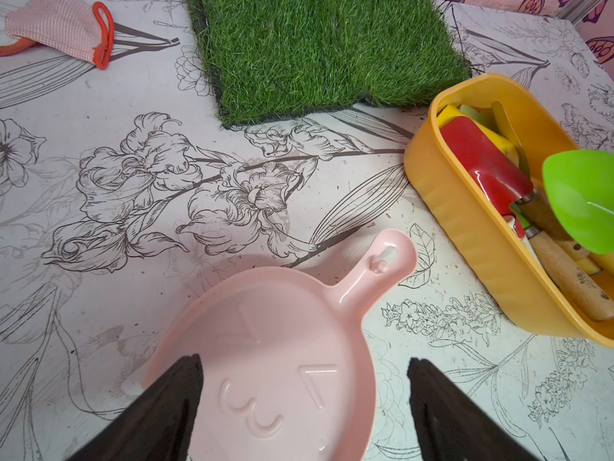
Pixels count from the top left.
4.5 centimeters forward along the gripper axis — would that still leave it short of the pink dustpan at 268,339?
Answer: yes
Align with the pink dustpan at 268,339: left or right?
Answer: left
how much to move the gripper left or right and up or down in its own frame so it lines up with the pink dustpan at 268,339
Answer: 2.8 centimeters to the left / 6.6 centimeters down
